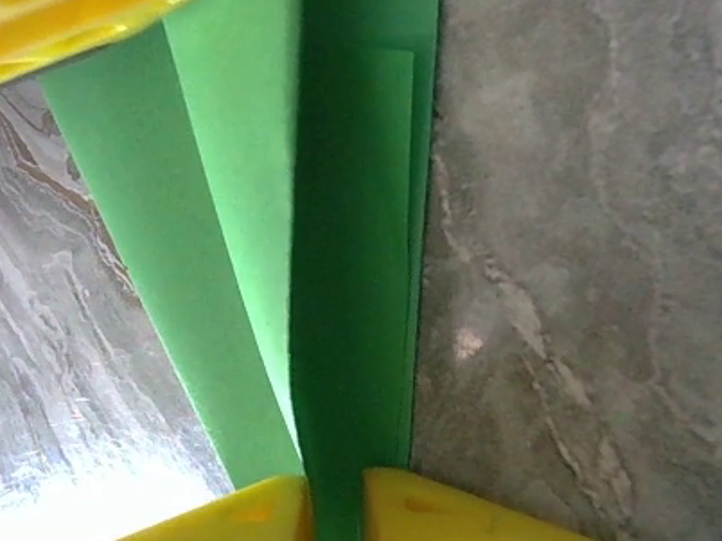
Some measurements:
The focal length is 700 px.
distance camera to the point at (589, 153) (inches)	3
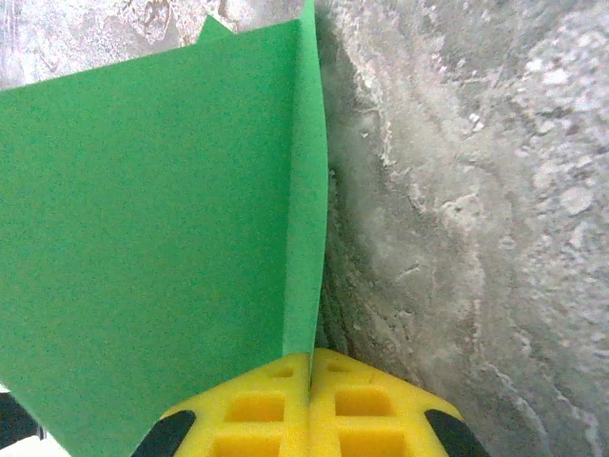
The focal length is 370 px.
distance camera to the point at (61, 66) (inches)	9
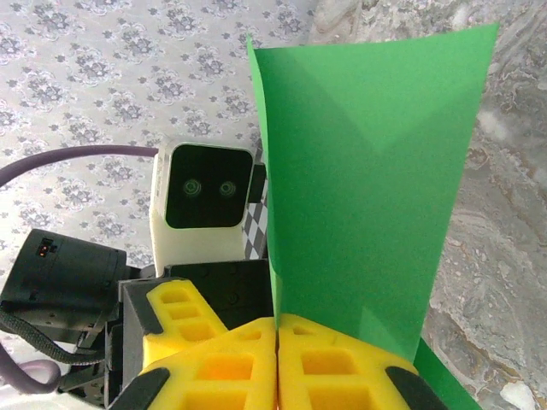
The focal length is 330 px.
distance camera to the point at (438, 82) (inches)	3
